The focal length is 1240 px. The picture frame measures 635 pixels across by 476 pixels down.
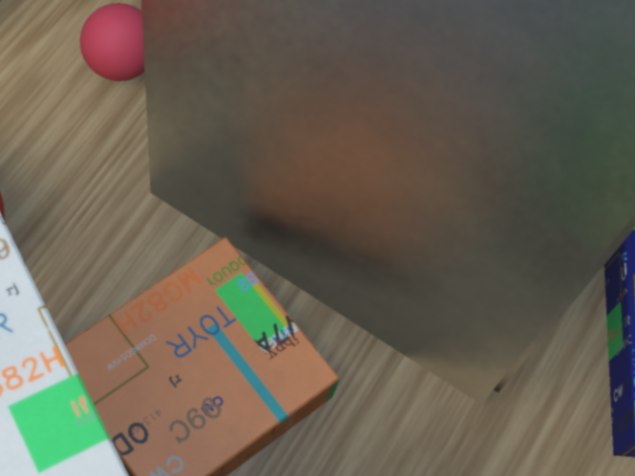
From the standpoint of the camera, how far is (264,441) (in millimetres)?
485

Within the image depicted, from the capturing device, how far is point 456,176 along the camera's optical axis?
1.243 feet

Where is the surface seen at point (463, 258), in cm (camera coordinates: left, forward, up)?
(-4.9, 42.0, -0.7)

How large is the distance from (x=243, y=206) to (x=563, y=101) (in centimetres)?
19.7

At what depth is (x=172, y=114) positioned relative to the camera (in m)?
0.460

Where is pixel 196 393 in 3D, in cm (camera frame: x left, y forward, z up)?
(4.6, 47.5, -6.0)

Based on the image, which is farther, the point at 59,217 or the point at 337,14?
the point at 59,217

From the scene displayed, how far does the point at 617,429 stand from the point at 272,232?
6.37 inches

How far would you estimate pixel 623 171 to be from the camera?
328mm

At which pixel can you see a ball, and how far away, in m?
(114,42), 0.529 m

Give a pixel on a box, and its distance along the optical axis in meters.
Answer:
(199, 376), 0.478 meters

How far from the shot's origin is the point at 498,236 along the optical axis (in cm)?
39.3

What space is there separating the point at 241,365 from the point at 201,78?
0.393 feet

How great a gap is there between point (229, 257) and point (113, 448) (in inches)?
8.38

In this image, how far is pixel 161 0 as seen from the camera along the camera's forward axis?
1.298 ft

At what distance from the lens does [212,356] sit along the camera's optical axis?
18.98 inches

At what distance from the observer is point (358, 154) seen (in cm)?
40.3

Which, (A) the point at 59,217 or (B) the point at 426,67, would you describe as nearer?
(B) the point at 426,67
